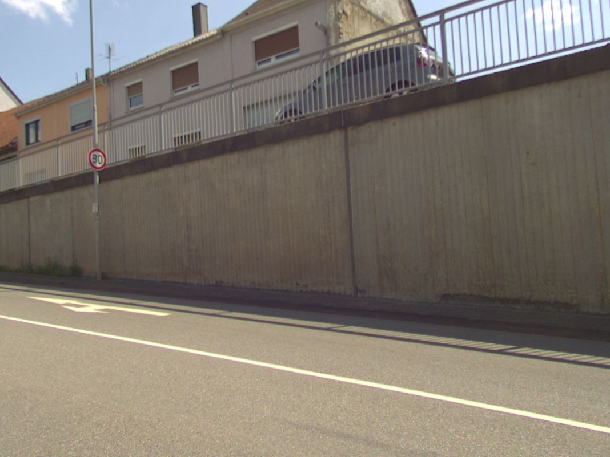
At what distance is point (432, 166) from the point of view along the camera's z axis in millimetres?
9961

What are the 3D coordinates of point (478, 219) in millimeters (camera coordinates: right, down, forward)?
(2752, -149, 9508)

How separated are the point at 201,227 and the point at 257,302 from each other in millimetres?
3202

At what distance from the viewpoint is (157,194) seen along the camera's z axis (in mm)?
13935

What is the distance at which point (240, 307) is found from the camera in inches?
406

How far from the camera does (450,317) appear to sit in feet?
28.2

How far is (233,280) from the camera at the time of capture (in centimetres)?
1249

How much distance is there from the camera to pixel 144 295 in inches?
490

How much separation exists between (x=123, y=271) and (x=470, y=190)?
30.5 ft

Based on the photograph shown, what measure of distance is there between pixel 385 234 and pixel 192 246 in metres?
5.00

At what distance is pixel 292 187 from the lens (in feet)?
38.0

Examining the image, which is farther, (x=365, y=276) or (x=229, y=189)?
(x=229, y=189)

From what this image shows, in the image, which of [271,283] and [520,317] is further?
[271,283]

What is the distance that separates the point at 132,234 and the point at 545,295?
9.88 metres

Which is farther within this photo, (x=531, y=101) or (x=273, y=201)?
(x=273, y=201)

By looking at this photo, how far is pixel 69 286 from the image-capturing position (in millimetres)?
14361

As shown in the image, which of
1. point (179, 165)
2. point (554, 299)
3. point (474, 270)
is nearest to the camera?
point (554, 299)

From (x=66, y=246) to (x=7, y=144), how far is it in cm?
1987

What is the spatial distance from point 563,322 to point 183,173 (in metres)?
8.75

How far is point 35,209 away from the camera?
17446 mm

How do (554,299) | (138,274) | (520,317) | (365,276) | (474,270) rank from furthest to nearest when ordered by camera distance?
1. (138,274)
2. (365,276)
3. (474,270)
4. (554,299)
5. (520,317)

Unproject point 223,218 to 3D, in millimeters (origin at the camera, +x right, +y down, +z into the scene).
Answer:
(-1842, -218, 12690)

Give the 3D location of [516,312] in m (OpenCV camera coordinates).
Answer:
(3.05, 1.19, 8.76)
